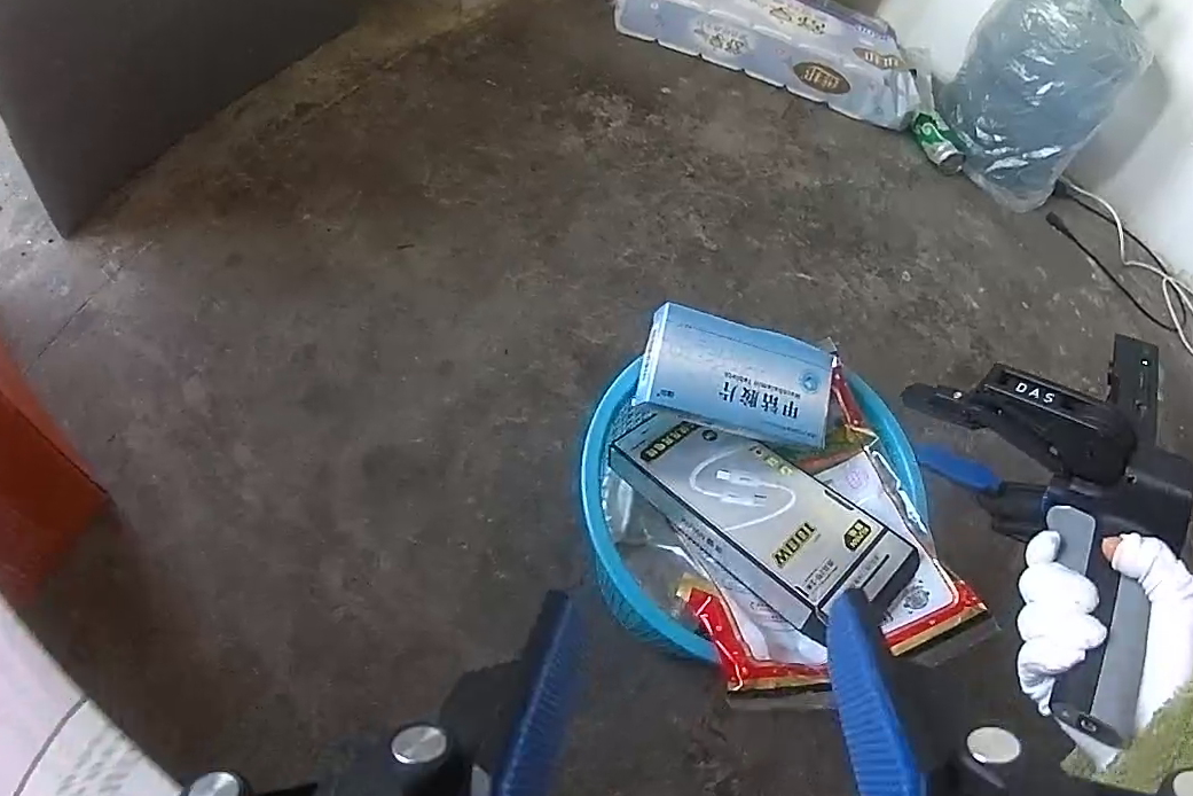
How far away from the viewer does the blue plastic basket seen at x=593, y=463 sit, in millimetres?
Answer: 450 mm.
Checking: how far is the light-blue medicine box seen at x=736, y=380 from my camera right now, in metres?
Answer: 0.480 m.
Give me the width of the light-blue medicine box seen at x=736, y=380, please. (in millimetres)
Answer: 74 mm.
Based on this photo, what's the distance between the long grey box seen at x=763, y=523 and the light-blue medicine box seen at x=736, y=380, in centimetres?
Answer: 9.9 cm.
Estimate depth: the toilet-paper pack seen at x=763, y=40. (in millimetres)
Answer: 969 mm.
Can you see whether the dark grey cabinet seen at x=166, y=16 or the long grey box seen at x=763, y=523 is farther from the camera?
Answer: The dark grey cabinet.
